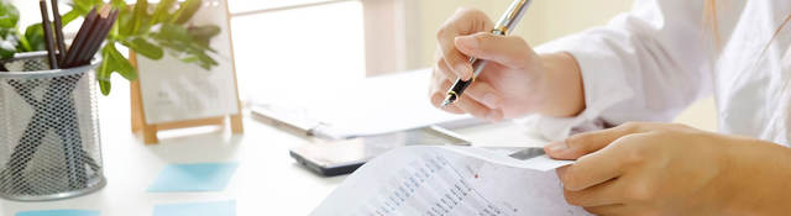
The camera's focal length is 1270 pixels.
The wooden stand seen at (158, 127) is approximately 13 centimetres in width.
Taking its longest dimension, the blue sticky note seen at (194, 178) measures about 9 centimetres.
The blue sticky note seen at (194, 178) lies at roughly 127 centimetres from the camera.
